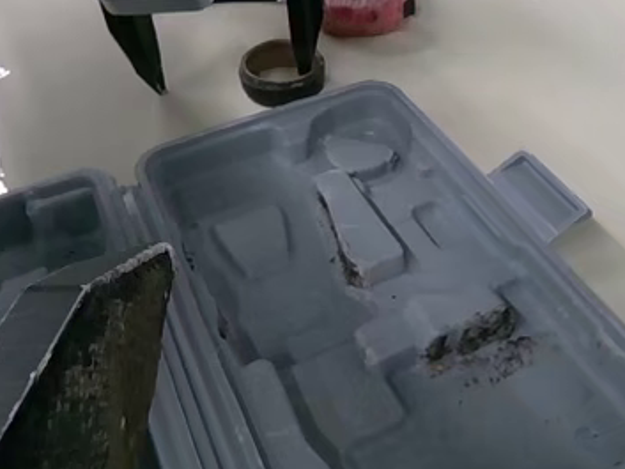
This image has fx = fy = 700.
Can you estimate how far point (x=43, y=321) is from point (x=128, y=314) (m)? about 0.015 m
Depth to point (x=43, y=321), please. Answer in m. about 0.069 m
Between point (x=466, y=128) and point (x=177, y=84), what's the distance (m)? about 0.151 m
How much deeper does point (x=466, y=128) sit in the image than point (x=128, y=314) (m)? about 0.233 m
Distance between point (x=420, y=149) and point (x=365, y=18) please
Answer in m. about 0.107 m
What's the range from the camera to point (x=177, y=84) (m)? about 0.365 m
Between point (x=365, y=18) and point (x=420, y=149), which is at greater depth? point (x=365, y=18)
